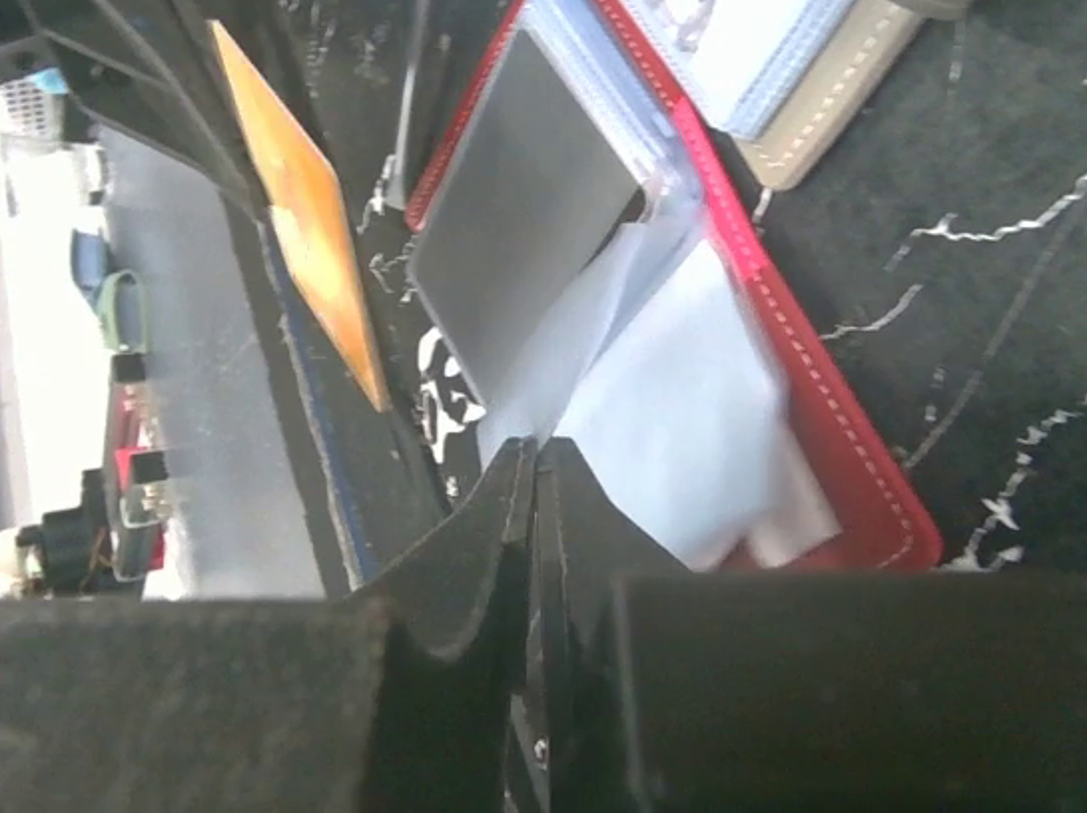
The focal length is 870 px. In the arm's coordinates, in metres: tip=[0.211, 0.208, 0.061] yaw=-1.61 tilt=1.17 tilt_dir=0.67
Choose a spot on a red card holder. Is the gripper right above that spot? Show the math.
Red card holder: at (890, 539)
Spot straight below the gripper: (663, 422)
Gap right in the image ≈ 0.044 m
Gap up in the image ≈ -0.013 m
Image right, in the arm's axes = (cos(yaw), sin(yaw)) = (cos(-1.61), sin(-1.61)) = (-0.039, -0.999)
Image up, in the arm's axes = (-sin(yaw), cos(yaw)) = (0.999, -0.039)
Move = gap right * image right + gap up * image up = 0.044 * (-0.039, -0.999) + (-0.013) * (0.999, -0.039) = (-0.015, -0.043) m
New position = tip + move = (0.211, 0.208) + (-0.015, -0.043) = (0.196, 0.165) m
Distance to move = sqrt((-0.015)^2 + (-0.043)^2) = 0.046 m
Lined up (within 0.02 m)? 0.046 >= 0.02, so no
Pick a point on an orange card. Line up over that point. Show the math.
Orange card: at (296, 174)
Spot straight below the gripper: (663, 422)
Gap right in the image ≈ -0.057 m
Gap up in the image ≈ 0.050 m
Image right, in the arm's axes = (cos(yaw), sin(yaw)) = (cos(-1.61), sin(-1.61)) = (-0.039, -0.999)
Image up, in the arm's axes = (-sin(yaw), cos(yaw)) = (0.999, -0.039)
Move = gap right * image right + gap up * image up = -0.057 * (-0.039, -0.999) + 0.050 * (0.999, -0.039) = (0.052, 0.055) m
New position = tip + move = (0.211, 0.208) + (0.052, 0.055) = (0.263, 0.263) m
Distance to move = sqrt(0.052^2 + 0.055^2) = 0.076 m
Already lined up (within 0.02 m)? 0.076 >= 0.02, so no
